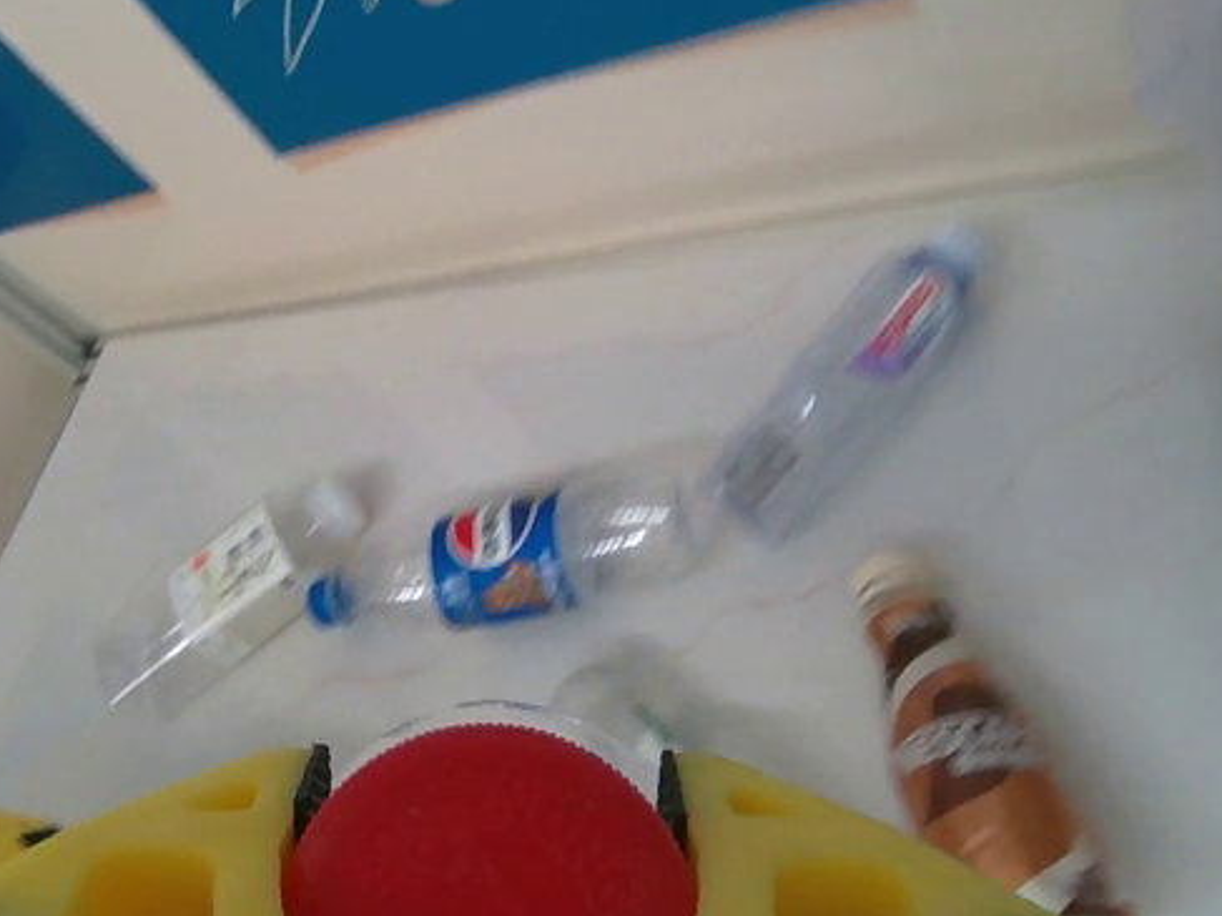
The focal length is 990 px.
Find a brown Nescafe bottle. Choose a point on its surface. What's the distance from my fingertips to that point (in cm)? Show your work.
Where the fingertips would meet: pixel (491, 809), depth ≈ 9.4 cm
Brown Nescafe bottle: pixel (974, 776), depth ≈ 34.6 cm
Forward = object depth - fingertip depth = 34.6 - 9.4 = 25.2 cm
Right of the fingertips ≈ 17.5 cm
Down from the fingertips ≈ 8.0 cm
Distance = sqrt(forward^2 + right^2 + down^2) = sqrt(25.2^2 + 17.5^2 + 8.0^2) = 31.7 cm
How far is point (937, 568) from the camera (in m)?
0.448
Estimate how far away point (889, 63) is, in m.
0.500
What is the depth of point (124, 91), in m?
0.660
